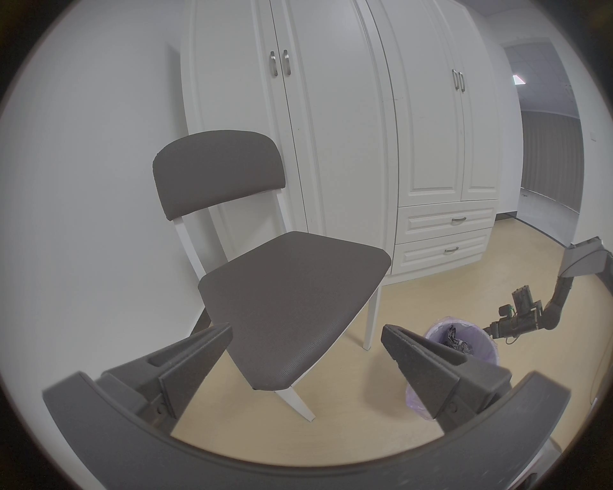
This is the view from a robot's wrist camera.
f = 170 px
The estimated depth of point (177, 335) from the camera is 0.543 metres.
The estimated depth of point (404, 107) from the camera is 0.461 metres.
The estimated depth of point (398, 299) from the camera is 0.757 metres.
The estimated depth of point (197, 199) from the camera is 0.363 metres.
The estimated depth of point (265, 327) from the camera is 0.242 metres.
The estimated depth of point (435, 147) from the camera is 0.526 metres.
